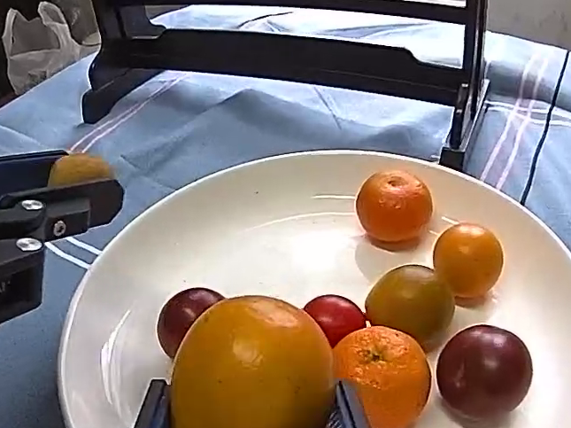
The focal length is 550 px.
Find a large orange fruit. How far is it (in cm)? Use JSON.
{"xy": [251, 386], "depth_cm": 10.1}
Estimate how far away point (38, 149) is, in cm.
46.1
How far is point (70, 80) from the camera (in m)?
0.562
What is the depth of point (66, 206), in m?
0.178
